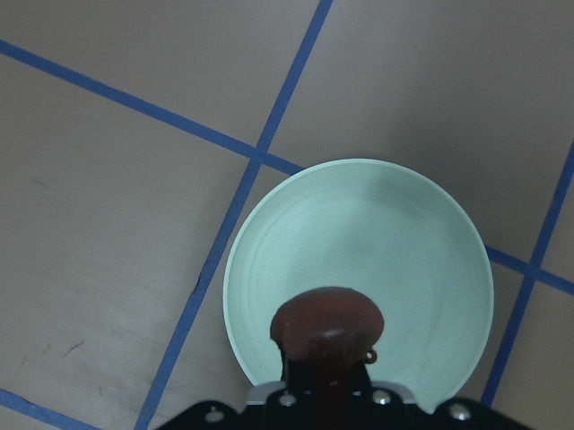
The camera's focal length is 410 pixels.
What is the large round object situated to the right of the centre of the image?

It is a pale green plate.

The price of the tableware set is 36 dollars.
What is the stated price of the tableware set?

36 dollars.

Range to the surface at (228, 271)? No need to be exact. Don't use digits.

Twenty-nine centimetres

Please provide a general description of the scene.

A pale green plate rests on a greyish-beige surface crossed by dark blue lines. At the bottom of the image, a dark gripper is positioned beside a rounded, dark brown object that resembles a bun, which appears over the plate.

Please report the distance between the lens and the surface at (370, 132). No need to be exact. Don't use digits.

Thirty-three centimetres

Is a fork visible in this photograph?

No, there is no fork.

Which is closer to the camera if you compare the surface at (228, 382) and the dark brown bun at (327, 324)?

The dark brown bun at (327, 324)

